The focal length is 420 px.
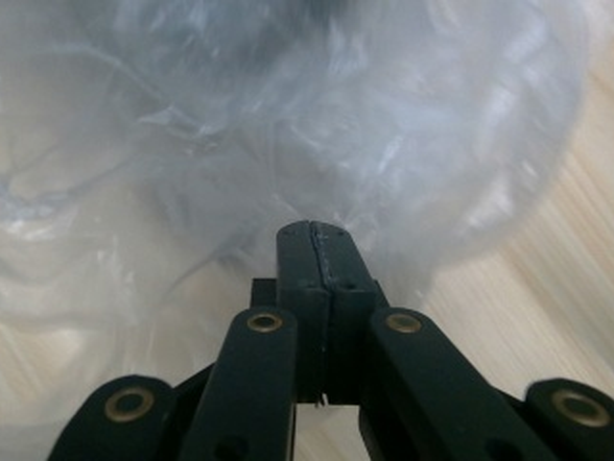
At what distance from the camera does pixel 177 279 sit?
4.71 inches

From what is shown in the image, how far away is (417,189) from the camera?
135 mm

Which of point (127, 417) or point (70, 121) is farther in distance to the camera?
point (70, 121)

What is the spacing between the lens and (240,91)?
0.405 ft

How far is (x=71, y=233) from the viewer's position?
11.6cm

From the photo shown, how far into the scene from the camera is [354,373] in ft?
0.258

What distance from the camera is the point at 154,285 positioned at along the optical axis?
118mm

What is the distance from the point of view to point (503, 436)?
49 mm

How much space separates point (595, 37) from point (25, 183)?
0.643 feet

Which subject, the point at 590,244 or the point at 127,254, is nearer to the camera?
the point at 127,254

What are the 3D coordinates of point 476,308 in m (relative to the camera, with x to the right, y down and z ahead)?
(0.052, 0.024, 0.134)

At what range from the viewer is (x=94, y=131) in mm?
121

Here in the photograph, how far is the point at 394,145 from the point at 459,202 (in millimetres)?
28

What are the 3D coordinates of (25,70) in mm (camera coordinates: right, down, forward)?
(-86, -49, 120)

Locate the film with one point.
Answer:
(300, 116)

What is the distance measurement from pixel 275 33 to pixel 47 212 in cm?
8.9

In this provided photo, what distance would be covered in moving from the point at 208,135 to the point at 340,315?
0.060 m

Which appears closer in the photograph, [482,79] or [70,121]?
[70,121]
